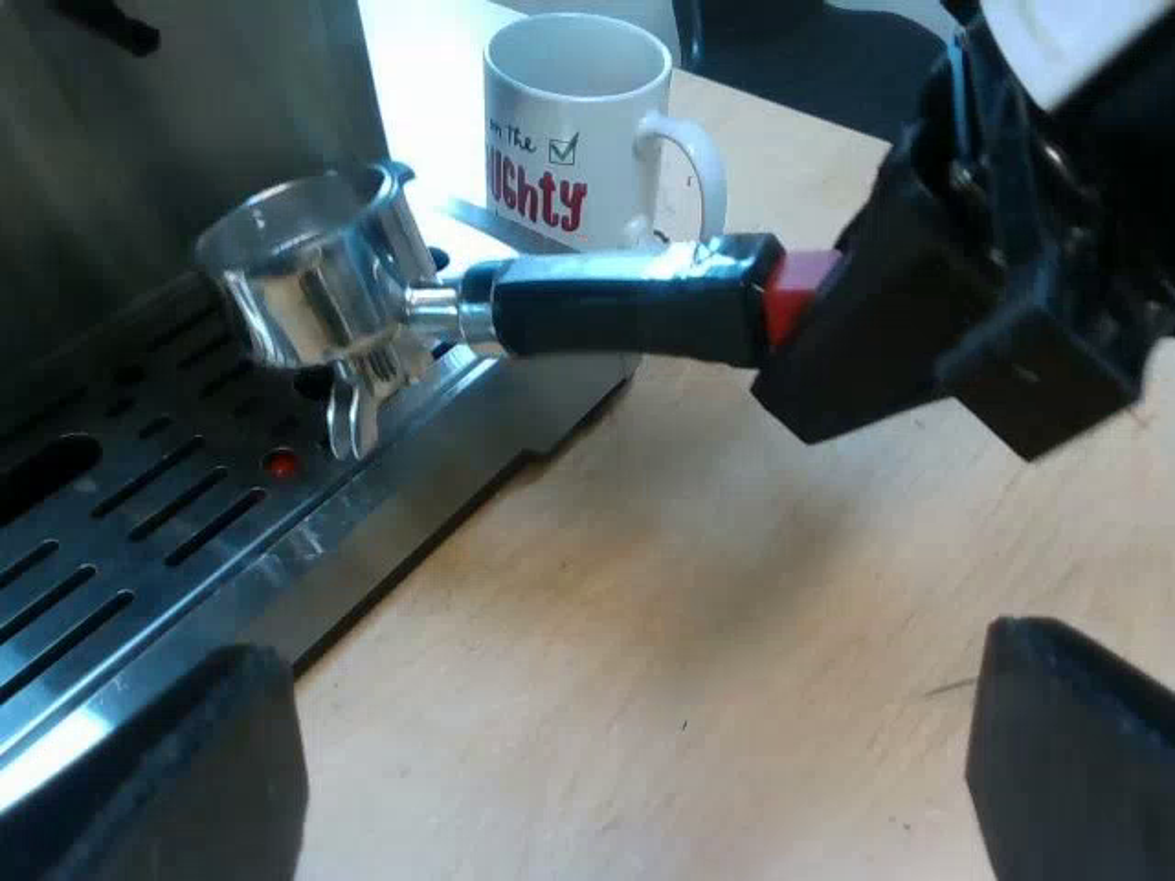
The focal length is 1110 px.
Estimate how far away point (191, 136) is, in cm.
38.6
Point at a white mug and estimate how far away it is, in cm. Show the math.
Position in the image: (577, 83)
Endpoints: (487, 133), (698, 128)
Span in the image = sqrt((698 - 487)^2 + (133 - 128)^2) = 211 px
Real span: about 9.0 cm
Distance = focal length * real span / span in the image = 1110 * 9.0 / 211 = 47.3 cm
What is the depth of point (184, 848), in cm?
9.1
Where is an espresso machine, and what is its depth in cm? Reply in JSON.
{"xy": [186, 514], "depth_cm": 33.2}
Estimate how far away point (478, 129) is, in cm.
60.9
